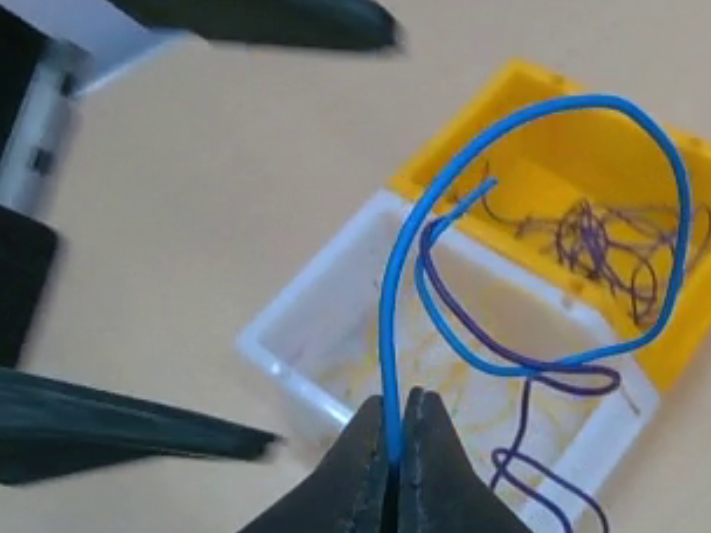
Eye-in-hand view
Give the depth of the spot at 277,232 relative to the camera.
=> 597 mm
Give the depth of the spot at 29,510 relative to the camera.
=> 520 mm
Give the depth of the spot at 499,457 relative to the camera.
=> 485 mm
